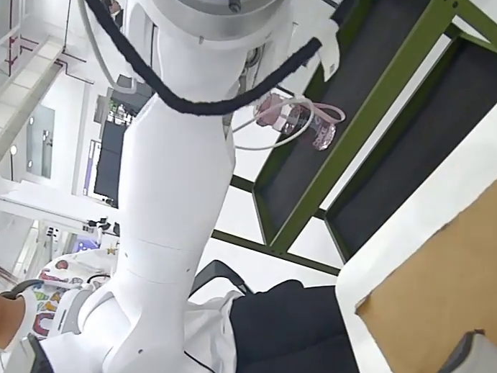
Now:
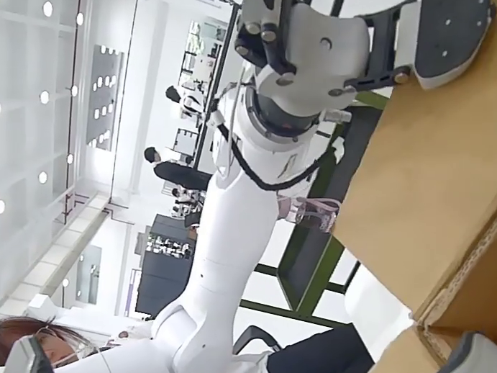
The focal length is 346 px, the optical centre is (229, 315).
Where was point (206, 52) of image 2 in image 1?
out of view
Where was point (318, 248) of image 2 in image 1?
[308, 170]
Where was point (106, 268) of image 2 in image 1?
[60, 135]
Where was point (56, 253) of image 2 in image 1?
[0, 113]
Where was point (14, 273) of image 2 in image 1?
out of view
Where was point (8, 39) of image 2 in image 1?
out of view
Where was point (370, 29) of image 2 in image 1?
out of view
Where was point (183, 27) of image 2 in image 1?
out of view
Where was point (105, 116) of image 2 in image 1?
out of view
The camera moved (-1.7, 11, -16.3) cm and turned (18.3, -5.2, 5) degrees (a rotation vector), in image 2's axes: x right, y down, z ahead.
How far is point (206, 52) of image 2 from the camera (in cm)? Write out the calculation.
Match in image 1: out of view, so can't triangulate
Estimated depth ≈ 566.3 cm
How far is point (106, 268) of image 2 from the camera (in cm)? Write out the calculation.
Match in image 1: (60, 135)
Lens distortion: small
Corrected for the turn = (60, 135) rotated by (-18.3, 5.2, -5) degrees = (103, 275)
Shift in y = 275 - 268 = 7 px, too small to triangulate
Estimated depth ≈ 644.6 cm
